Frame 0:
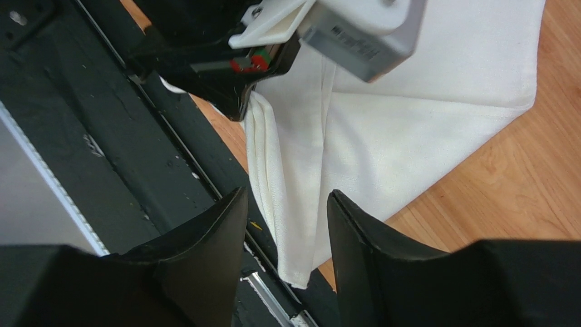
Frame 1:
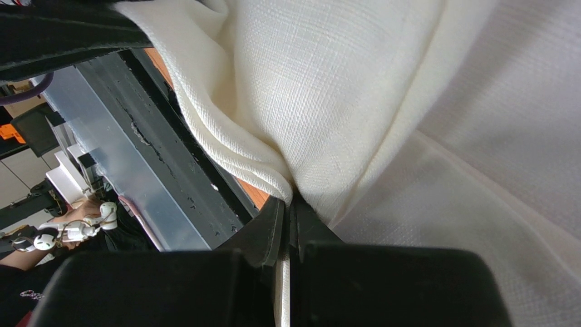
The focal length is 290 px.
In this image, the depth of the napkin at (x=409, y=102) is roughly 86 millimeters.
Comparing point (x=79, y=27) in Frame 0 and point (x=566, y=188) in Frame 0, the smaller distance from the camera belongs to point (x=566, y=188) in Frame 0.
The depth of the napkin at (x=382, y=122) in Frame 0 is 253 millimeters.
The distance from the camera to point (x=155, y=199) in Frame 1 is 400 millimeters.
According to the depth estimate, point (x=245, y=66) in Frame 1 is 113 millimeters from the camera.
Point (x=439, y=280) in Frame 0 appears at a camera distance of 44 millimeters.
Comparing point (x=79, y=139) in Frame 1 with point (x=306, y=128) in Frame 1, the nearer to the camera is point (x=306, y=128) in Frame 1.
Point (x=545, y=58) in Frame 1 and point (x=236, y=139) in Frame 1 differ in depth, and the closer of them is point (x=545, y=58) in Frame 1.
